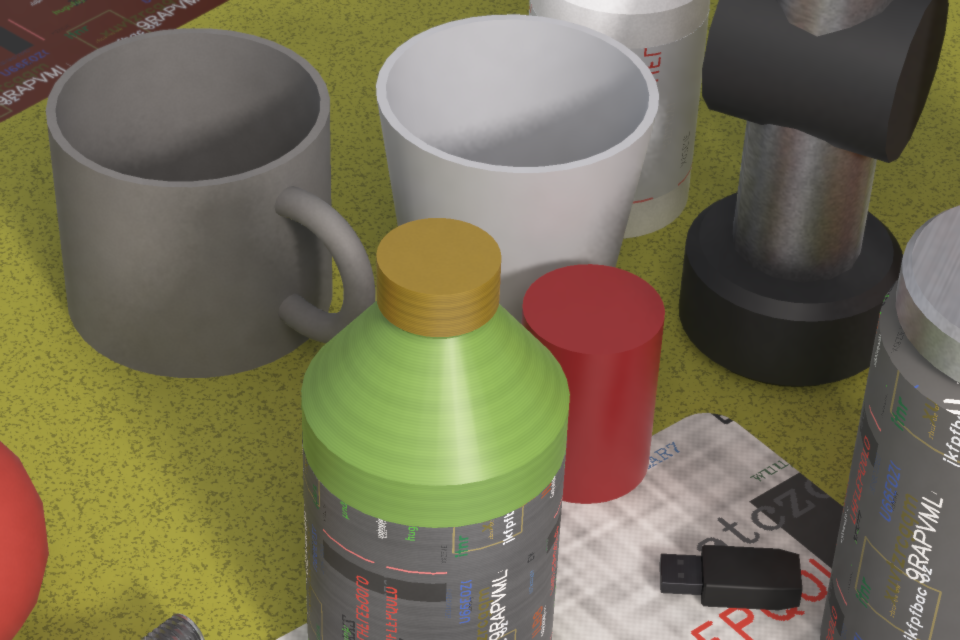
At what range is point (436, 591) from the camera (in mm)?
561

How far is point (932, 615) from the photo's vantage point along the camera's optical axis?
57.0 centimetres

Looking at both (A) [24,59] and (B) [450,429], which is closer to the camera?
(B) [450,429]

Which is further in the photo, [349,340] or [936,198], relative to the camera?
[936,198]

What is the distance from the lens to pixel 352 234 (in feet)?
2.228

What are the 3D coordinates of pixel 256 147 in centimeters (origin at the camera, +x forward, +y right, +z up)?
(76.3, -7.6, 5.9)

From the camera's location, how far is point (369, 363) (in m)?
0.543

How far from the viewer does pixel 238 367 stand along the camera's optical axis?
2.367 ft

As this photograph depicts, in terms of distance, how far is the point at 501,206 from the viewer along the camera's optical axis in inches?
26.06

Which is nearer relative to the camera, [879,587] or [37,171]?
[879,587]

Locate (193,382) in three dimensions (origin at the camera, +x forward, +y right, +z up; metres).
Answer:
(0.719, -0.092, -0.020)

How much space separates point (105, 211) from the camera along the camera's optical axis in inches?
26.97

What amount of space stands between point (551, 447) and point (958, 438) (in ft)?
0.323

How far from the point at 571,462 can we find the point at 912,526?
0.445 feet

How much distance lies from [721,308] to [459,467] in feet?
0.649

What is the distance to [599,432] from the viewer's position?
659 millimetres

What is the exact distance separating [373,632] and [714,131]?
12.71 inches
